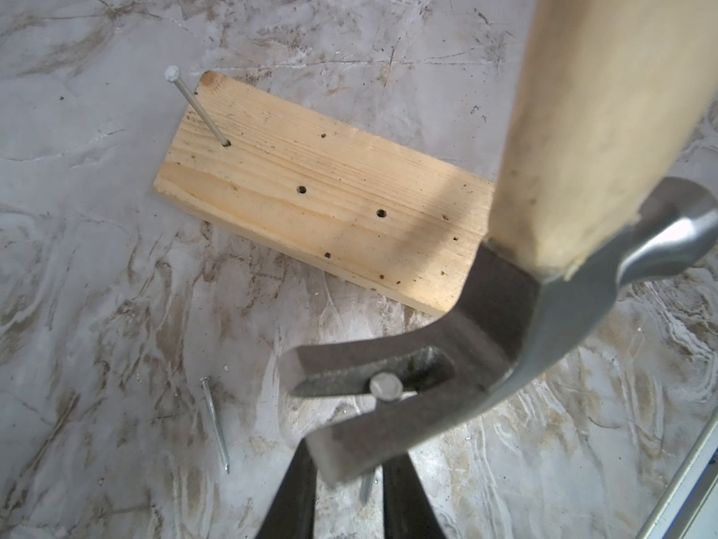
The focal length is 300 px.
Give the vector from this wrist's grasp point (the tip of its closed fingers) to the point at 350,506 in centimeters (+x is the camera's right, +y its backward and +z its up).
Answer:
(0.0, -9.3, -8.6)

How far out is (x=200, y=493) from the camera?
181 millimetres

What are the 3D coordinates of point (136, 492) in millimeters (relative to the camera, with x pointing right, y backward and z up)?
(-142, -178, -132)

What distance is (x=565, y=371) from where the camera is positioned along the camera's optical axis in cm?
20.8

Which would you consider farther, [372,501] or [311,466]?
[372,501]

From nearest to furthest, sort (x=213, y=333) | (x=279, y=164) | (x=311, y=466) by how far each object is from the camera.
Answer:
1. (x=311, y=466)
2. (x=279, y=164)
3. (x=213, y=333)

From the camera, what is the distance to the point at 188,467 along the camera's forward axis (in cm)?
18.2

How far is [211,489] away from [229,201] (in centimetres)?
16.8

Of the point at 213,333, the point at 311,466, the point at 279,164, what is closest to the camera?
the point at 311,466

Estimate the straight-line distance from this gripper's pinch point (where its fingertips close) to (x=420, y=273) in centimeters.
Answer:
10.1

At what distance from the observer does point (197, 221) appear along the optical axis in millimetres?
206

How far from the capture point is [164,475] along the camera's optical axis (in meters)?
0.181

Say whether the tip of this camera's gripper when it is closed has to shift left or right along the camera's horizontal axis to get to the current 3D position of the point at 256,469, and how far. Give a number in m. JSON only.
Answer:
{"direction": "left", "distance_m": 0.059}

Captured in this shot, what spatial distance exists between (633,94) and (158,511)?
0.268 m

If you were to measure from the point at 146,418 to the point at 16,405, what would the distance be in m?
0.087

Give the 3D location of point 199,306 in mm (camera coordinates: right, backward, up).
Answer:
(-109, -197, -24)

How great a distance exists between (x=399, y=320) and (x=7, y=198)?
28.6 centimetres

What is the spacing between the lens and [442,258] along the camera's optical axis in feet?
0.568

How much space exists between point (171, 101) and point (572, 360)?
12.91 inches

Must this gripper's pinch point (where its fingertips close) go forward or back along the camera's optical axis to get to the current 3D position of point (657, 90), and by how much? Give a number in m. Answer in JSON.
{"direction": "back", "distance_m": 0.045}

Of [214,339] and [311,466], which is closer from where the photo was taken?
[311,466]

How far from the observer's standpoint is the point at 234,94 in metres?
0.179

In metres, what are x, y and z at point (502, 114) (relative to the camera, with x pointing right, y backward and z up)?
(0.103, -0.232, 0.105)

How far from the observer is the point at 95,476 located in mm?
177

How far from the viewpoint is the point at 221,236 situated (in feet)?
0.674

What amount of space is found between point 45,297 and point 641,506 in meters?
0.411

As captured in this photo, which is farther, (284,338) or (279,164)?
(284,338)
